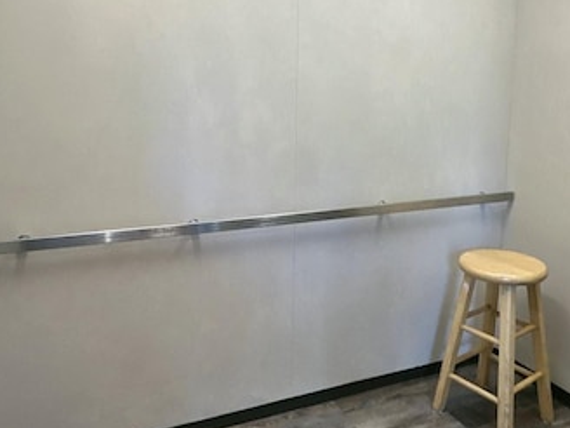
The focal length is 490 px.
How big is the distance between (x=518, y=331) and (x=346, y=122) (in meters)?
1.13

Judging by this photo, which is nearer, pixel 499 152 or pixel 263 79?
pixel 263 79

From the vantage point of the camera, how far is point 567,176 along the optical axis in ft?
7.22

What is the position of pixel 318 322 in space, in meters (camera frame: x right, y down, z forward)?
(0.15, 0.47, 2.27)

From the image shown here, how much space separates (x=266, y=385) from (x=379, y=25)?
1.63 meters

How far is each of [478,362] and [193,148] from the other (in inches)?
67.6

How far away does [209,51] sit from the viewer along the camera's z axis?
1.77 meters

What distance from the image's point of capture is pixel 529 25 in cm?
224

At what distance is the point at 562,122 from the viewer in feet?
7.15

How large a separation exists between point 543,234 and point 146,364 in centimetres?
186

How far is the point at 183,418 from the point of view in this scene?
2.11 m

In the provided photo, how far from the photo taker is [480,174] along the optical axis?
7.94ft

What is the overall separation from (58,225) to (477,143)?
1.87 meters

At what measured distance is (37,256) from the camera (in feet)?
5.69

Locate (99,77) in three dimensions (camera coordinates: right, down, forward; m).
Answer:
(-0.64, -0.47, 1.65)

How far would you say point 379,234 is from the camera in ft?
7.52

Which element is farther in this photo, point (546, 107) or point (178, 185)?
point (546, 107)

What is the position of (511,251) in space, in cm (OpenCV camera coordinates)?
(111, 17, 246)

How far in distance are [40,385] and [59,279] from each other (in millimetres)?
393

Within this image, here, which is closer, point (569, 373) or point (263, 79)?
point (263, 79)

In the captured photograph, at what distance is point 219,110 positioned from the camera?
72.6 inches
